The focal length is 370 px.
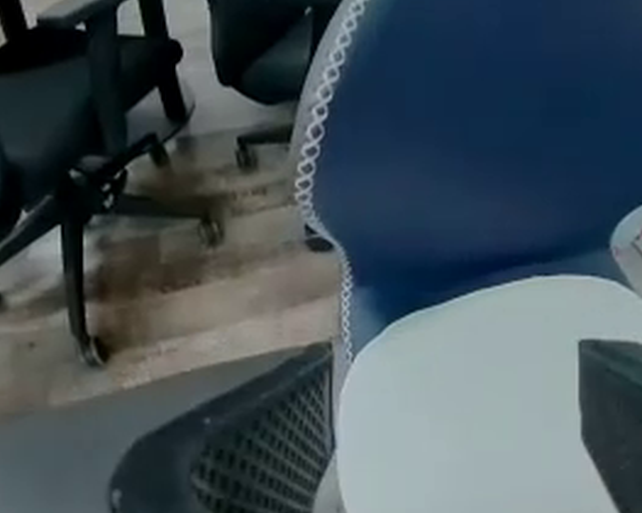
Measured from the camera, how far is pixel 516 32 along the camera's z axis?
7.92 inches

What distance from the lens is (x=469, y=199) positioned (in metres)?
0.309

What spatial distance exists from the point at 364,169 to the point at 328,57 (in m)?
0.084

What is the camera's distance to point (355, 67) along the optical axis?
207mm

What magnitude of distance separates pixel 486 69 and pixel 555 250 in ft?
0.981

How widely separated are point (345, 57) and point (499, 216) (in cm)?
22.6

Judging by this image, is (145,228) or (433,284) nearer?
(433,284)

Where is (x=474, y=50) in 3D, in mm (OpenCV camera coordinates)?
(98, -140, 209)

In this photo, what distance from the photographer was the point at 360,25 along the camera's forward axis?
0.652 feet

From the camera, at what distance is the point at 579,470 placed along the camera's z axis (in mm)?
290

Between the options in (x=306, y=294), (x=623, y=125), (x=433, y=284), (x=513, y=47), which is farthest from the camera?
(x=306, y=294)

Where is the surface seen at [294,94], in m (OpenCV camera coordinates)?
(-0.072, -0.339, 0.766)

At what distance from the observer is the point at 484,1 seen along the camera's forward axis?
0.628ft

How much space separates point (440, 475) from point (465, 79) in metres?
0.337

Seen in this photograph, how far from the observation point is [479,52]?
21.0 centimetres

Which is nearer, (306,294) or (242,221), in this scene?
(306,294)

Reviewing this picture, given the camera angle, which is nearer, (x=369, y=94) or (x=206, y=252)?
(x=369, y=94)

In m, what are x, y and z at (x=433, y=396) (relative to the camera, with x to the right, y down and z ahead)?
(0.100, 0.140, 0.354)

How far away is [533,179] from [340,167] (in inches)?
7.28

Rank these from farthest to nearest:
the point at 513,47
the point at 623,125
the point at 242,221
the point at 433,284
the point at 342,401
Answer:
1. the point at 242,221
2. the point at 433,284
3. the point at 342,401
4. the point at 623,125
5. the point at 513,47

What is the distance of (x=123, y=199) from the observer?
3.069 ft

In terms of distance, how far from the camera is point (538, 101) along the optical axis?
0.763ft

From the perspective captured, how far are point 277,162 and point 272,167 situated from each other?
0.085 feet
